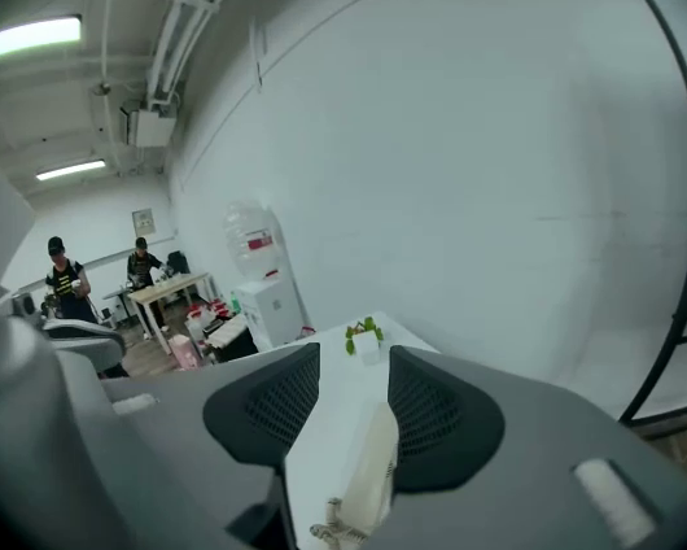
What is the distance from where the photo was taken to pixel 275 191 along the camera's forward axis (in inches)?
42.02

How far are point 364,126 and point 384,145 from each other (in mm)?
120

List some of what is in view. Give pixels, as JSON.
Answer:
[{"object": "telephone", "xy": [370, 462]}]

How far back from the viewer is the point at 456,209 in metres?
0.552

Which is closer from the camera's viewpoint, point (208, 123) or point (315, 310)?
point (315, 310)

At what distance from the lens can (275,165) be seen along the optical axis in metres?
0.993

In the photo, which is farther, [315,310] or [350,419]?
[315,310]

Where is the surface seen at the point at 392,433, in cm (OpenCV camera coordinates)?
(7.5, 26.2, 27.4)

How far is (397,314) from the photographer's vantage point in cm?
85.0

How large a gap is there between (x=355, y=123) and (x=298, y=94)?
416 mm

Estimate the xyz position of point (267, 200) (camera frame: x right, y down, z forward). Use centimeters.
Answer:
(-48.3, -46.0, 114.1)

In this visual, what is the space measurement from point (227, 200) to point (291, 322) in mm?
1185

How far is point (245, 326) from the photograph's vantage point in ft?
4.545

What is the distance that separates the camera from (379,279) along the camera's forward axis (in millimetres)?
843

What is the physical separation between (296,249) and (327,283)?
27.5 cm

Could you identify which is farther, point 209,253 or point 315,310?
point 209,253

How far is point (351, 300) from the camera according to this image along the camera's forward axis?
38.94 inches

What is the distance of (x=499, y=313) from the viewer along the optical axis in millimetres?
575
